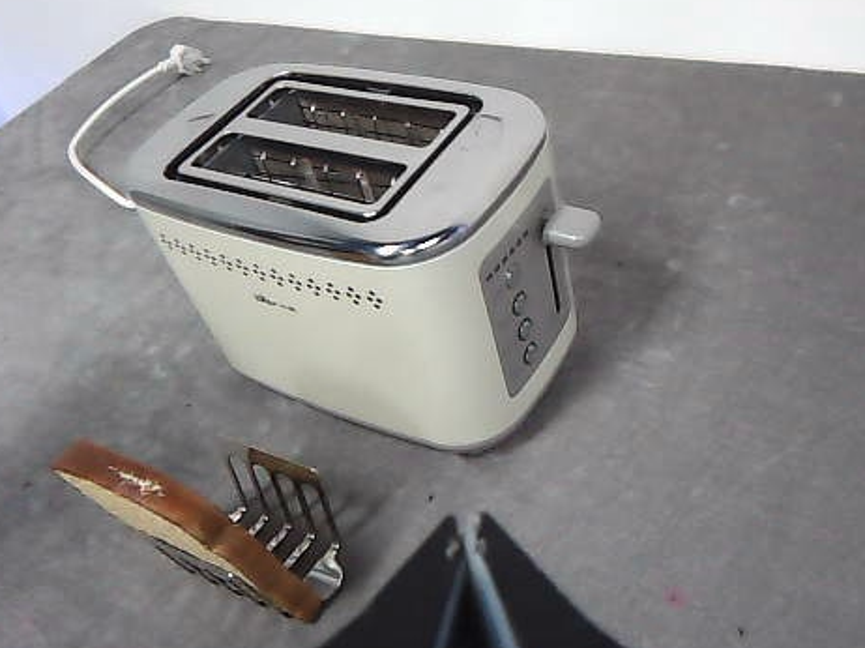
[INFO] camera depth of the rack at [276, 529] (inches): 20.7
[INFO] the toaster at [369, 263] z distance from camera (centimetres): 41.5
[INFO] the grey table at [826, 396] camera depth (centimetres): 51.3
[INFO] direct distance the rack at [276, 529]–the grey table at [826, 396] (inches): 13.7
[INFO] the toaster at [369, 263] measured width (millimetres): 274
